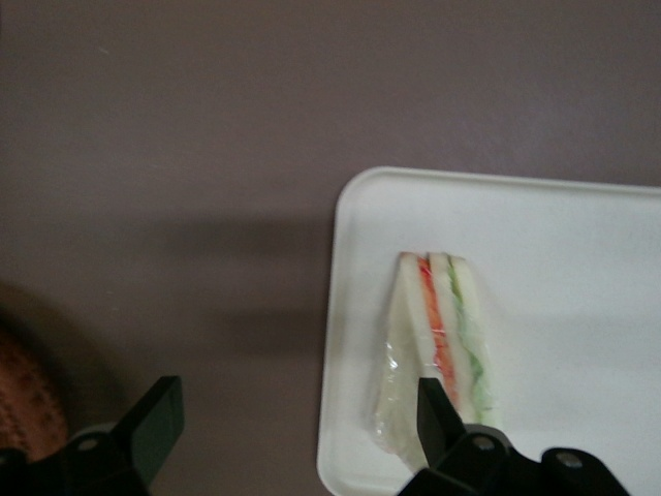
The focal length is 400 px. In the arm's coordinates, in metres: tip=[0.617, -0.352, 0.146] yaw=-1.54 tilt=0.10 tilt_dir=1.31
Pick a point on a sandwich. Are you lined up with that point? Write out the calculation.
Sandwich: at (441, 329)
Where the gripper would land: (334, 297)
Offset right in the picture ≈ 0.074 m
Offset up in the picture ≈ -0.013 m
Picture right, in the arm's axes = (cos(yaw), sin(yaw)) = (cos(-1.54), sin(-1.54)) = (0.031, -1.000)
Picture up, in the arm's axes = (-sin(yaw), cos(yaw)) = (1.000, 0.031)
Move = offset right * picture right + offset up * picture up = 0.074 * (0.031, -1.000) + (-0.013) * (1.000, 0.031) = (-0.011, -0.074) m
Goal = tip + move = (0.617, -0.352) + (-0.011, -0.074) = (0.606, -0.426) m
Distance to move = sqrt((-0.011)^2 + (-0.074)^2) = 0.075 m
Lined up (within 0.02 m)? 0.075 >= 0.02, so no
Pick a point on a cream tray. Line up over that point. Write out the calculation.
Cream tray: at (578, 239)
Where the gripper would land: (334, 297)
Offset right in the picture ≈ 0.173 m
Offset up in the picture ≈ 0.044 m
Picture right, in the arm's axes = (cos(yaw), sin(yaw)) = (cos(-1.54), sin(-1.54)) = (0.031, -1.000)
Picture up, in the arm's axes = (-sin(yaw), cos(yaw)) = (1.000, 0.031)
Move = offset right * picture right + offset up * picture up = 0.173 * (0.031, -1.000) + 0.044 * (1.000, 0.031) = (0.049, -0.172) m
Goal = tip + move = (0.617, -0.352) + (0.049, -0.172) = (0.666, -0.524) m
Distance to move = sqrt(0.049^2 + (-0.172)^2) = 0.179 m
Lined up already (within 0.02 m)? 0.179 >= 0.02, so no
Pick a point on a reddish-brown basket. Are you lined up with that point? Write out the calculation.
Reddish-brown basket: at (21, 408)
Where the gripper would land: (334, 297)
Offset right in the picture ≈ -0.218 m
Offset up in the picture ≈ -0.070 m
Picture right, in the arm's axes = (cos(yaw), sin(yaw)) = (cos(-1.54), sin(-1.54)) = (0.031, -1.000)
Picture up, in the arm's axes = (-sin(yaw), cos(yaw)) = (1.000, 0.031)
Move = offset right * picture right + offset up * picture up = -0.218 * (0.031, -1.000) + (-0.070) * (1.000, 0.031) = (-0.077, 0.216) m
Goal = tip + move = (0.617, -0.352) + (-0.077, 0.216) = (0.540, -0.136) m
Distance to move = sqrt((-0.077)^2 + 0.216^2) = 0.229 m
Lined up (within 0.02 m)? 0.229 >= 0.02, so no
